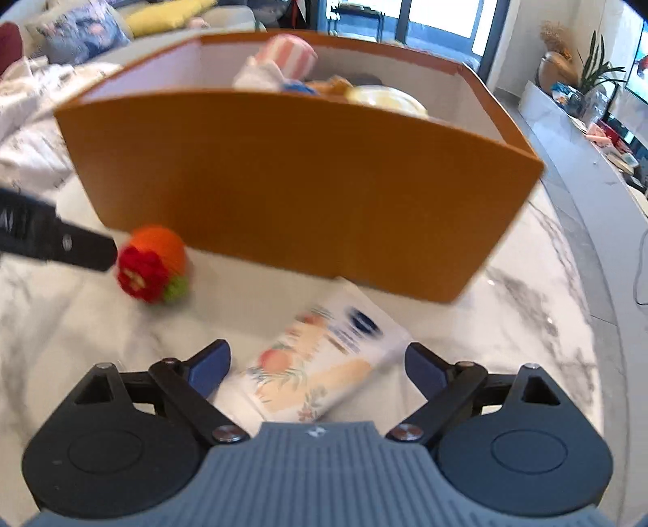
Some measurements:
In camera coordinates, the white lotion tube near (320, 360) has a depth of 160 mm.
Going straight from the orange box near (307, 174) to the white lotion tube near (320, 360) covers 97 mm.
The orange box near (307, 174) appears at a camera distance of 146 mm.
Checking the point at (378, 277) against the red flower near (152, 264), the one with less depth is the red flower near (152, 264).
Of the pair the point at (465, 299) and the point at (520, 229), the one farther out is the point at (520, 229).
